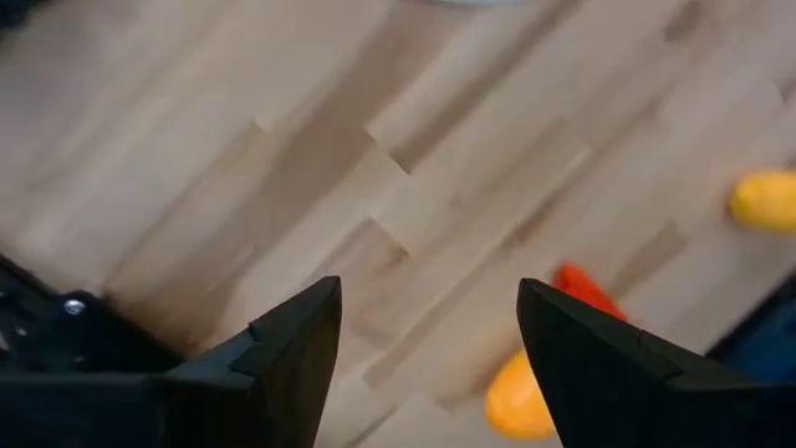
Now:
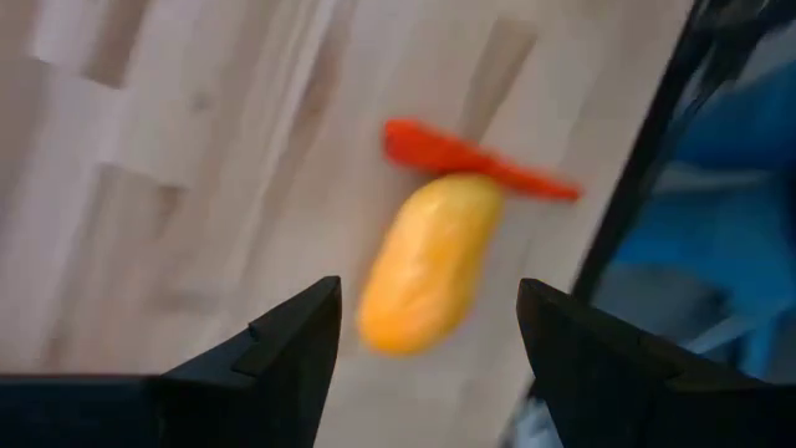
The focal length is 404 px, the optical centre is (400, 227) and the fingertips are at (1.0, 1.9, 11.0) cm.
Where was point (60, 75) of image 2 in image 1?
[377, 150]
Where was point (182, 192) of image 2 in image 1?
[406, 256]
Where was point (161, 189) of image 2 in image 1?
[395, 249]
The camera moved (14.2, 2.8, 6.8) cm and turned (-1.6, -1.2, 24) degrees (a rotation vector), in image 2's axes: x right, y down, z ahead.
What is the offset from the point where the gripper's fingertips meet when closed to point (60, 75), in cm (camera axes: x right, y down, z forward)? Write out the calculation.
In image 1: (377, 150)
Lens distortion: small
Corrected for the turn = (377, 150) rotated by (1.6, 1.2, -24) degrees = (353, 153)
Parallax in x = 353 − 60 = 293 px
Pixels from centre = 353 − 400 = -47 px
Depth = (focal length × move right − pixels from centre × move ahead) / parallax = (404 × 14.2 − (-47) × 6.8) / 293 = (5736.8 − (-319.6)) / 293 = 6056.4 / 293 = 20.7 cm
Right of the camera ≈ -17.7 cm
Down from the camera ≈ -7.9 cm
Offset = (right, down, depth) − fingertips = (-17.7, -7.9, 20.7) − (1.0, 1.9, 11.0) = (-18.7, -9.8, 9.7) cm
If I closed now, would that point be between the fingertips? no
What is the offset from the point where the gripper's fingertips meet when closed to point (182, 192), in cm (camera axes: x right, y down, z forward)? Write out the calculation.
In image 1: (406, 256)
Lens distortion: small
Corrected for the turn = (406, 256) rotated by (1.6, 1.2, -24) degrees = (423, 238)
Parallax in x = 423 − 182 = 241 px
Pixels from centre = 423 − 400 = 23 px
Depth = (focal length × move right − pixels from centre × move ahead) / parallax = (404 × 14.2 − 23 × 6.8) / 241 = (5736.8 − 156.4) / 241 = 5580.4 / 241 = 23.2 cm
Right of the camera ≈ -12.7 cm
Down from the camera ≈ -2.1 cm
Offset = (right, down, depth) − fingertips = (-12.7, -2.1, 23.2) − (1.0, 1.9, 11.0) = (-13.7, -4.0, 12.2) cm
If I closed now, would that point be between the fingertips? no
